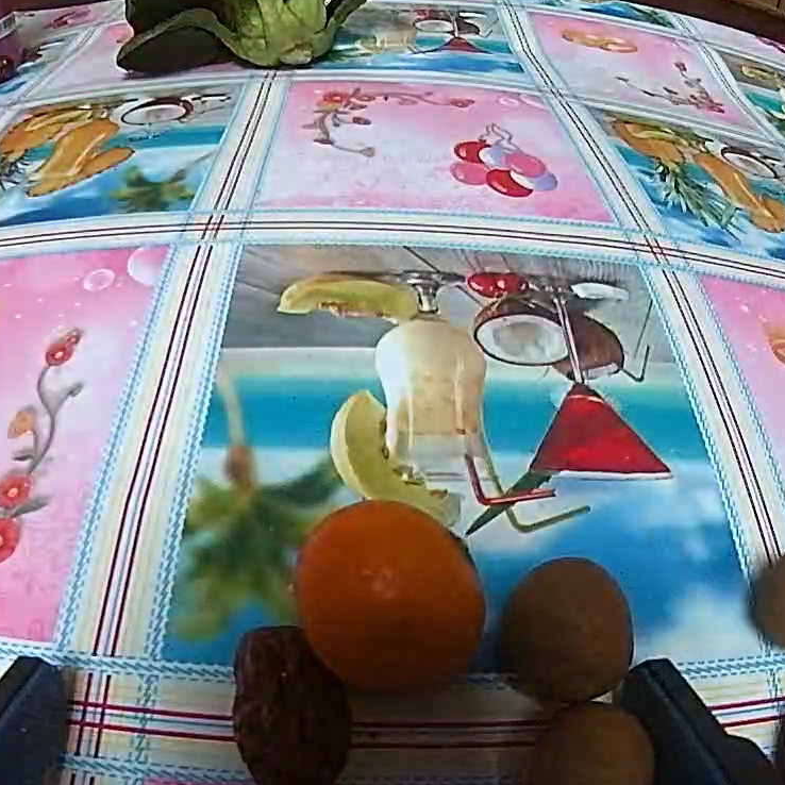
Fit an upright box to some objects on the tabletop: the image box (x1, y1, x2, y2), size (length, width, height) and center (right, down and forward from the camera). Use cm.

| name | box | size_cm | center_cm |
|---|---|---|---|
| orange fruit | [294, 500, 485, 691] | [2.8, 2.5, 2.9] | [-0.1, 3.7, 10.1] |

